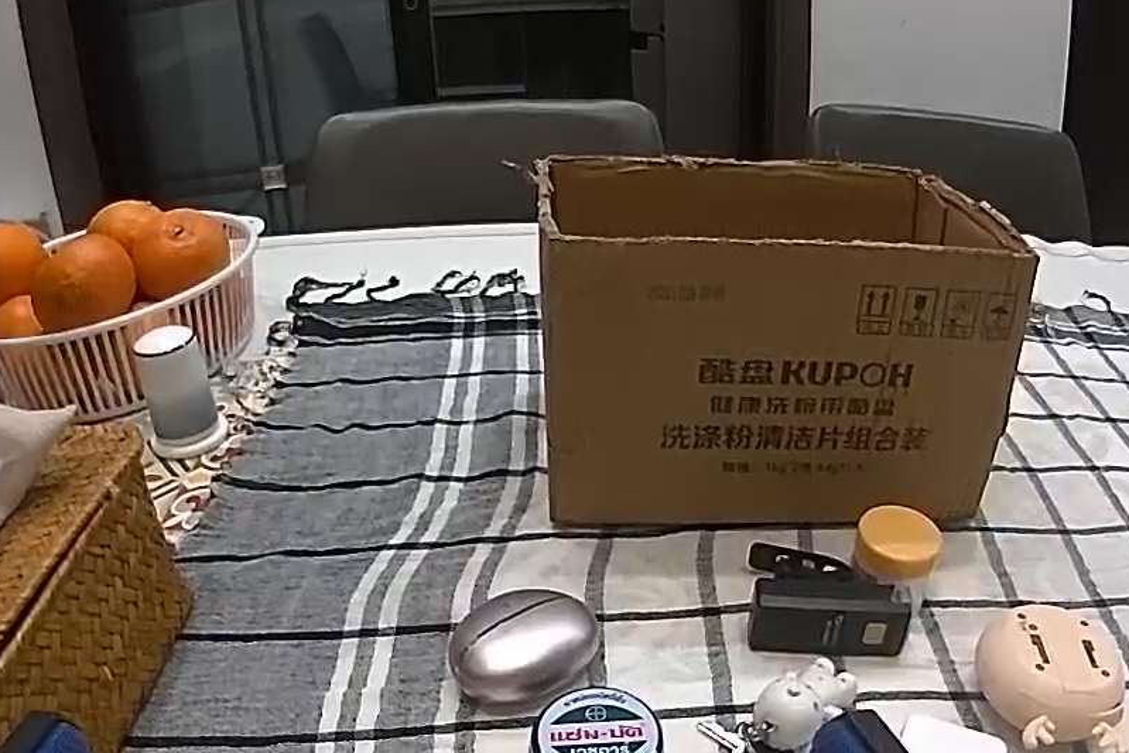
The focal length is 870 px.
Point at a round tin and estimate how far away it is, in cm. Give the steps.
Location: (598, 745)
Edges: (527, 747), (664, 747)
Size in pixels = 664 - 527 = 137 px
True size ≈ 4.9 cm
Distance from the camera = focal length · true size / size in pixels = 870 · 4.9 / 137 = 31.1 cm
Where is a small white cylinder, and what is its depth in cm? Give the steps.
Location: (185, 389)
Edges: (162, 328), (194, 456)
Size in pixels = √((194 - 162)² + (456 - 328)²) = 132 px
True size ≈ 8.1 cm
Distance from the camera = focal length · true size / size in pixels = 870 · 8.1 / 132 = 53.4 cm
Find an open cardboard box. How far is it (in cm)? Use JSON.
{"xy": [786, 346], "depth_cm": 35.3}
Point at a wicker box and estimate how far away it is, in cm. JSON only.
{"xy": [9, 643], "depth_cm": 26.1}
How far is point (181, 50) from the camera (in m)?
1.605
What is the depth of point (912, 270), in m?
0.324
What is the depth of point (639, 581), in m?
0.392
